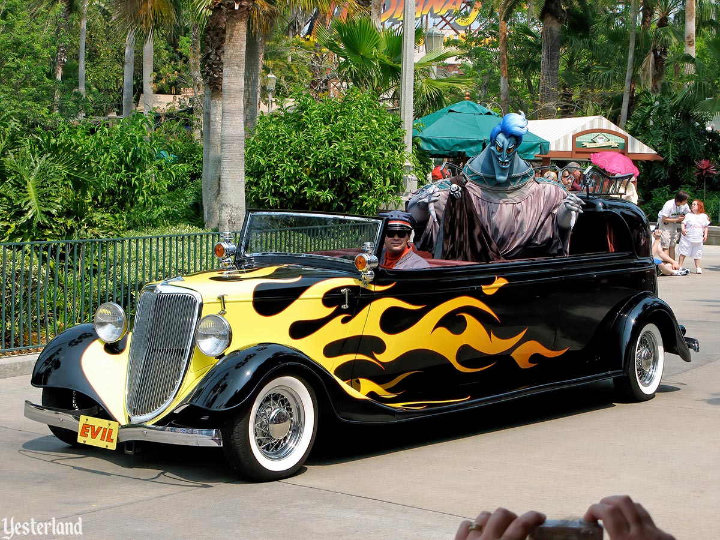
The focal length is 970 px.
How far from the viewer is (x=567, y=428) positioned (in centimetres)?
745

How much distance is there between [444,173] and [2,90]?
891 inches

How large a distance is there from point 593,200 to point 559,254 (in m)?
0.65

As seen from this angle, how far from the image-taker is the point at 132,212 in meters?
14.1

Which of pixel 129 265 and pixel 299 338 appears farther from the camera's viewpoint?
pixel 129 265

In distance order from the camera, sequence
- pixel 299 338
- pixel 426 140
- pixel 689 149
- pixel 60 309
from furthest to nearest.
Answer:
1. pixel 689 149
2. pixel 426 140
3. pixel 60 309
4. pixel 299 338

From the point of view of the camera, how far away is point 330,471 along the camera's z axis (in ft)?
20.5

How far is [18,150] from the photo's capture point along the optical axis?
11570 mm

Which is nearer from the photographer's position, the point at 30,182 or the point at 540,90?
the point at 30,182

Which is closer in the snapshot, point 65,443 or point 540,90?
point 65,443

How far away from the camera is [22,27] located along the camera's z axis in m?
34.8

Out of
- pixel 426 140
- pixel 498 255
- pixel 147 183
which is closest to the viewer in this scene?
pixel 498 255

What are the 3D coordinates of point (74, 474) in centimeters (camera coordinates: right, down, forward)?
(-180, 129, 610)

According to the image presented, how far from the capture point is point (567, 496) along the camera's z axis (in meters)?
5.61

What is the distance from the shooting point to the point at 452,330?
7.02 metres

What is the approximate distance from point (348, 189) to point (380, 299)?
360 inches

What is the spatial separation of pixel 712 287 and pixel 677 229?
273cm

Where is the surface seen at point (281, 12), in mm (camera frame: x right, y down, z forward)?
(-1306, -4287, 16109)

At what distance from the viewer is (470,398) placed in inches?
281

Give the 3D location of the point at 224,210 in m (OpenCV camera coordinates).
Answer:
(-2.04, -0.89, 14.52)

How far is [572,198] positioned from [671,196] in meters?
25.7

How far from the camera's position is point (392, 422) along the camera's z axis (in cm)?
651

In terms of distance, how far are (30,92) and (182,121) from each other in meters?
9.53
